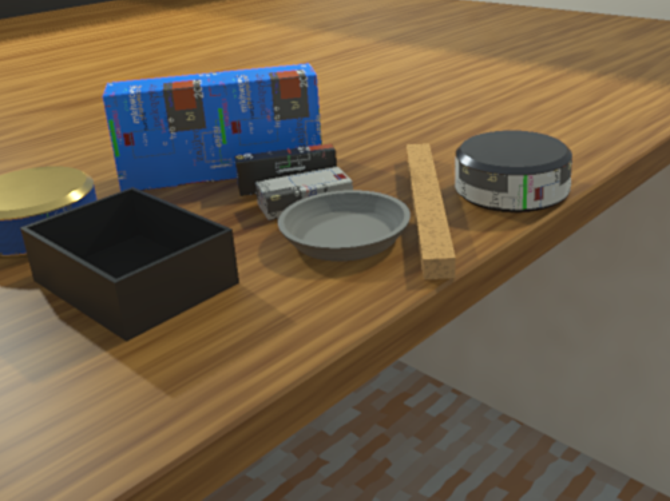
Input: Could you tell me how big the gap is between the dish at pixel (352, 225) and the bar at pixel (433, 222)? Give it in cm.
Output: 0.5
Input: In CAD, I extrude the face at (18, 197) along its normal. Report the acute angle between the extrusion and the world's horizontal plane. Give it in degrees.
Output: 90
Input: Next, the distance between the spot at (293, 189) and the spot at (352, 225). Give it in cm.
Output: 5.6
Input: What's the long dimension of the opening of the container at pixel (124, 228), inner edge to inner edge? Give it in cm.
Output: 10.2
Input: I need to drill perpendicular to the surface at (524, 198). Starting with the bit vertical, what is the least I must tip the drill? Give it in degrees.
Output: 90
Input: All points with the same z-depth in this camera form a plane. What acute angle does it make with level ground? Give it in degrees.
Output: 62
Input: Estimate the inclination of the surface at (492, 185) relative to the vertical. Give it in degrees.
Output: 0
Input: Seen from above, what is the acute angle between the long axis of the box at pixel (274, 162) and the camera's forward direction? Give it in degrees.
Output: 80
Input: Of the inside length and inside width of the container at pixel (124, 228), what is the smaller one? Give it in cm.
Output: 7.2
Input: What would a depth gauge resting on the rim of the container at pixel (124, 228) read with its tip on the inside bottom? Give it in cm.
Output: 3.4
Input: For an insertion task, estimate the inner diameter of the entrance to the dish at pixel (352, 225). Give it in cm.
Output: 8.0
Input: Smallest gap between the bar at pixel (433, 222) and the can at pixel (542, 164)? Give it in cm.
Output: 1.4
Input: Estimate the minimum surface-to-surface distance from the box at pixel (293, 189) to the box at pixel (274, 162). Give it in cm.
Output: 1.1
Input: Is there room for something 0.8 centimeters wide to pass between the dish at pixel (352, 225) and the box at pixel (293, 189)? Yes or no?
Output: no
